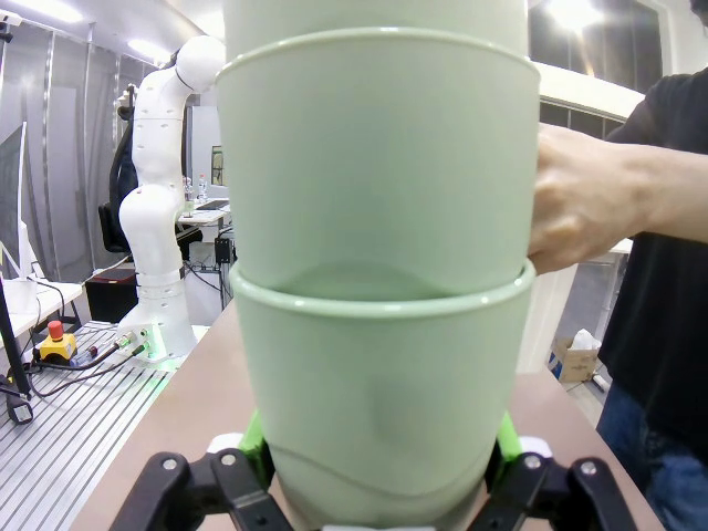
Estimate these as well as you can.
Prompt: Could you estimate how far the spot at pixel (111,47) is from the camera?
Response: The spot at pixel (111,47) lies at roughly 3.034 meters from the camera.

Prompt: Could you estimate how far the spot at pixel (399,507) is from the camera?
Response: The spot at pixel (399,507) lies at roughly 0.088 meters from the camera.

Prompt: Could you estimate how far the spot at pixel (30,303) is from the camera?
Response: The spot at pixel (30,303) lies at roughly 0.779 meters from the camera.

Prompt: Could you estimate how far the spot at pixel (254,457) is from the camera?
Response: The spot at pixel (254,457) lies at roughly 0.102 meters from the camera.

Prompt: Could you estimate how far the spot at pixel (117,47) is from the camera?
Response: The spot at pixel (117,47) lies at roughly 3.124 meters from the camera.

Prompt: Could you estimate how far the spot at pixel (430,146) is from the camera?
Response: The spot at pixel (430,146) lies at roughly 0.061 meters from the camera.

